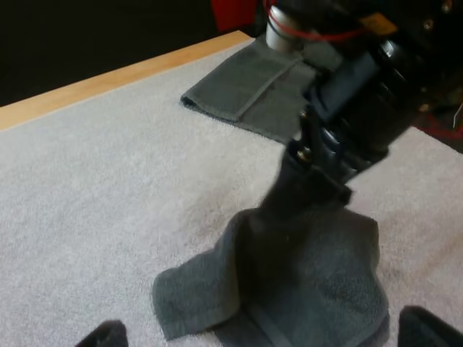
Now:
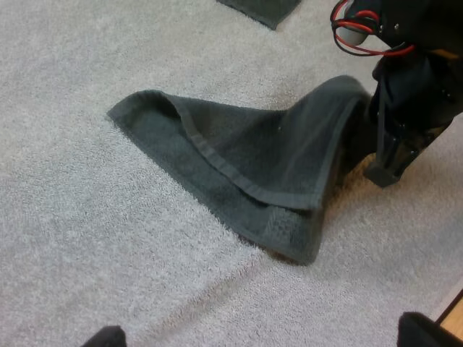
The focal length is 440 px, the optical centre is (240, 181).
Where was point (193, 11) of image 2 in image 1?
[214, 138]
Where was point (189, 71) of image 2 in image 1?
[215, 194]
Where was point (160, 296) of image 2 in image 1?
out of view
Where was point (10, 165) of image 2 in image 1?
[56, 303]
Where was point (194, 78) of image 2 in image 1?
[221, 199]
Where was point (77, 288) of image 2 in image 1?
out of view
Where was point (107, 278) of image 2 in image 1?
out of view
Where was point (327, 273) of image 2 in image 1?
out of view
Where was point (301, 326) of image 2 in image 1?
out of view
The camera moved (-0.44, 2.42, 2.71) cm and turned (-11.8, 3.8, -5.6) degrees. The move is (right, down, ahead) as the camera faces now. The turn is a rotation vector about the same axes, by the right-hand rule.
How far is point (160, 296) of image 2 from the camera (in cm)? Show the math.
In image 1: out of view, so can't triangulate
Estimated depth ≈ 35.5 cm
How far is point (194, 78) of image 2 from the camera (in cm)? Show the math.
In image 1: (221, 199)
Lens distortion: small
With the camera's turn undone = (221, 199) rotated by (11.8, -3.8, 5.6) degrees = (194, 104)
Shift in y = 104 - 78 = 26 px
Pixels from centre = 104 - 181 = -77 px
Depth = (focal length × move down - pixels from centre × move ahead) / shift = (440 × 2.42 - (-77) × 2.71) / 26 = (1064.8 - (-208.67)) / 26 = 1273.47 / 26 = 49.0 cm
